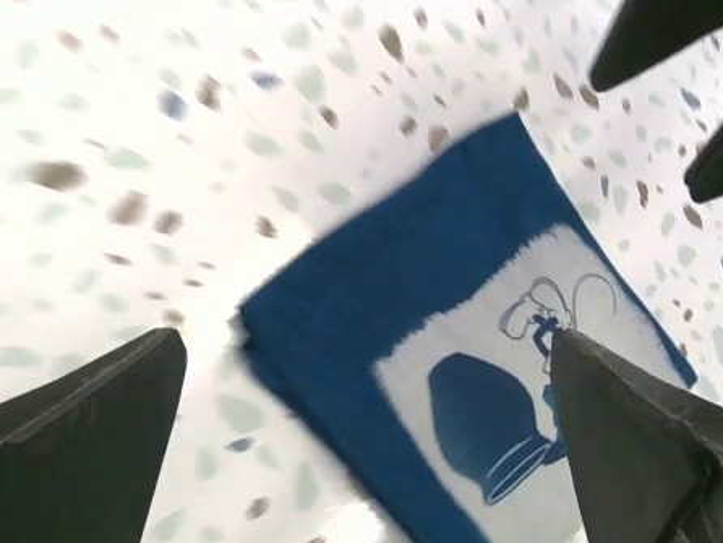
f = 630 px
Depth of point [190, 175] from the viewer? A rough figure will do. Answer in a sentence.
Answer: Relative to the camera, point [190, 175] sits at a depth of 35 cm.
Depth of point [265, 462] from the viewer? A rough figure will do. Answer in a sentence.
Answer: Relative to the camera, point [265, 462] sits at a depth of 33 cm.
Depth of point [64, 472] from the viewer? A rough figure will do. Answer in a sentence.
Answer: Relative to the camera, point [64, 472] sits at a depth of 10 cm.
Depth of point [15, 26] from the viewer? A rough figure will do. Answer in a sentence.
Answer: Relative to the camera, point [15, 26] sits at a depth of 34 cm.
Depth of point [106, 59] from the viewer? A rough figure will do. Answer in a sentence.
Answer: Relative to the camera, point [106, 59] sits at a depth of 35 cm.
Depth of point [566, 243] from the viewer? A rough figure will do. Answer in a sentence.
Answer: Relative to the camera, point [566, 243] sits at a depth of 39 cm.
